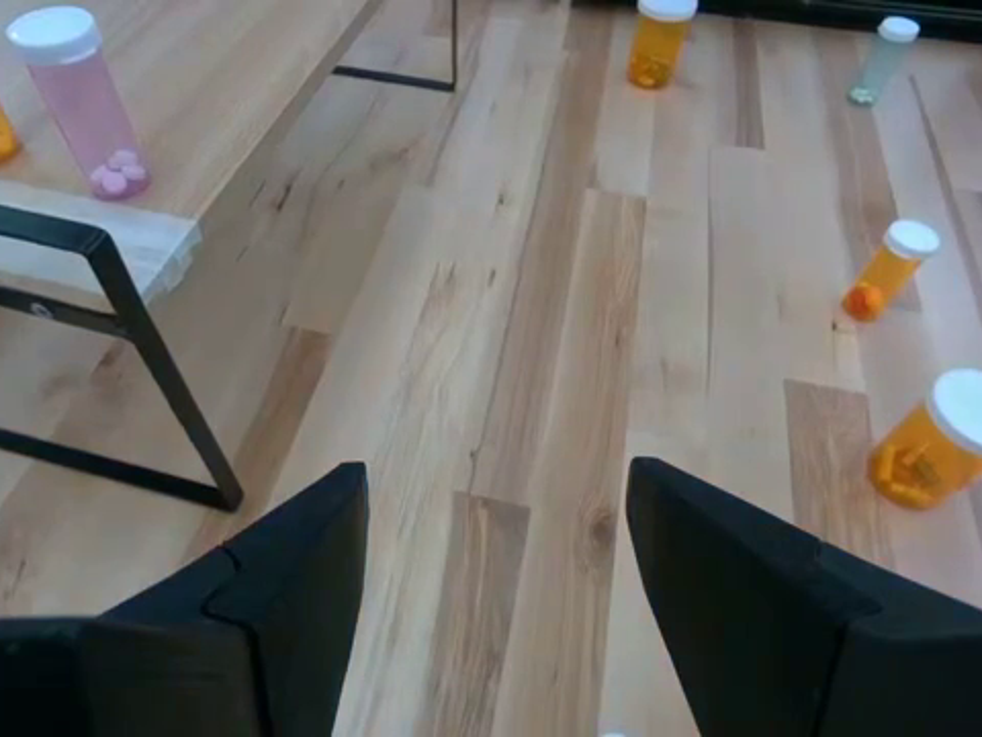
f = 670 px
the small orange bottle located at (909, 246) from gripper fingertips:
372 millimetres
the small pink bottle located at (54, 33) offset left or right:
132 millimetres left
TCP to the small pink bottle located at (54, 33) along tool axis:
135 millimetres
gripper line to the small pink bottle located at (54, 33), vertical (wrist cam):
86 millimetres up
